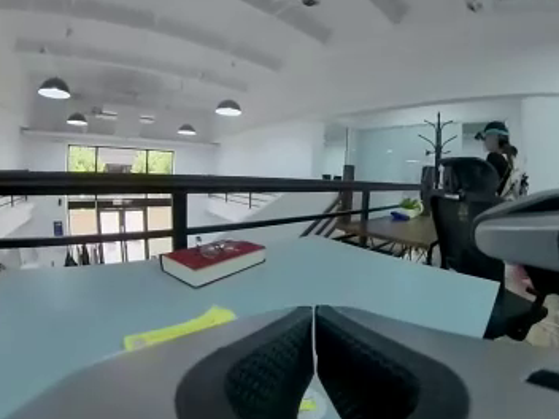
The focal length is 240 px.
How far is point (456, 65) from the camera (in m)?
2.79
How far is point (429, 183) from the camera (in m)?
2.71
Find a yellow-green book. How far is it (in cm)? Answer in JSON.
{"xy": [175, 329], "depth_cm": 33.4}
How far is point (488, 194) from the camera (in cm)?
82.4
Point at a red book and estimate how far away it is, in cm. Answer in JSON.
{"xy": [212, 261], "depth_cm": 58.8}
